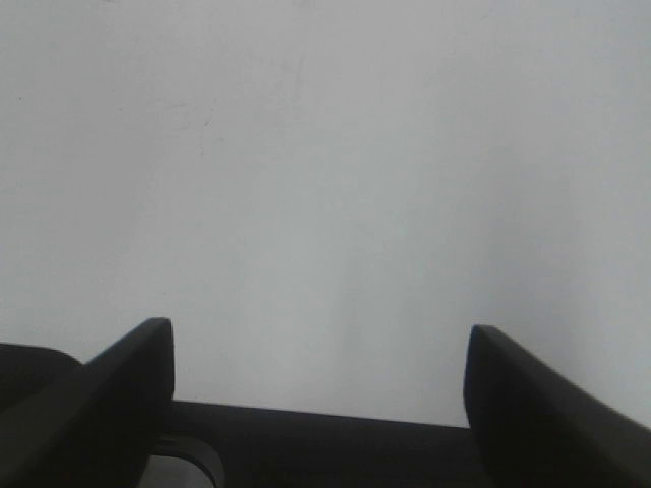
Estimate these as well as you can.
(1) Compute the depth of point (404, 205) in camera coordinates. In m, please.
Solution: 0.37
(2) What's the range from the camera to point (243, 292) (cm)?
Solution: 34
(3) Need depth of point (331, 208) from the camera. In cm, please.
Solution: 36
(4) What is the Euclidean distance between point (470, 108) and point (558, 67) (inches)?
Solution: 3
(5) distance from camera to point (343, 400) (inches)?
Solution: 13
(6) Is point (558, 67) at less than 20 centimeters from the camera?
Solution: No
